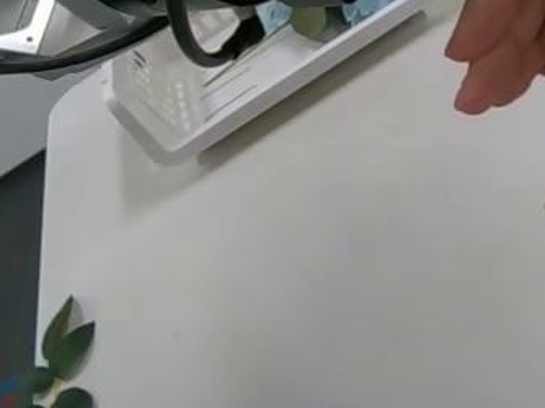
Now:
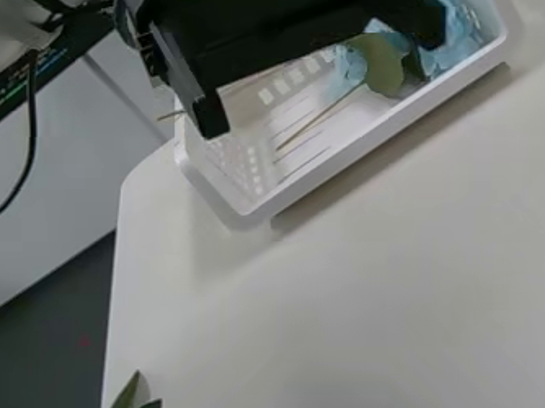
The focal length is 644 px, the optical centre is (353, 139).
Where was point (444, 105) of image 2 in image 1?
[364, 49]
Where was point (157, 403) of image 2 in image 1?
[91, 325]
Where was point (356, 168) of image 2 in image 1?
[279, 108]
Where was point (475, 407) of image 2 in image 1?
[373, 328]
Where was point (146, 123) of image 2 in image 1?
hidden
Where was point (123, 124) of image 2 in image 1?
hidden
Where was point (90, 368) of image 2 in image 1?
[23, 286]
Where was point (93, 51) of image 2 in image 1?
out of view
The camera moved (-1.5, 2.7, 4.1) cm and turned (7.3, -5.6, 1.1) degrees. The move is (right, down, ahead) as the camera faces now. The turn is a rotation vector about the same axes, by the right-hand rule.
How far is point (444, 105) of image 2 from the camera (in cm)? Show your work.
Same point in image 1: (364, 49)
Lens distortion: small
Without the rotation = (364, 49) rotated by (-7.3, 5.6, -1.1) degrees = (426, 131)
Disparity in y = 131 - 105 = 26 px
Pixels from centre = 131 - 139 = -8 px
Depth = (focal length × move down - pixels from centre × move ahead) / disparity = (644 × 2.7 - (-8) × 4.1) / 26 = (1738.8 - (-32.8)) / 26 = 1771.6 / 26 = 68.1 cm
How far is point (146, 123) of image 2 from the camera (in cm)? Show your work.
Same point in image 1: hidden, so can't triangulate
Estimated depth ≈ 253.1 cm
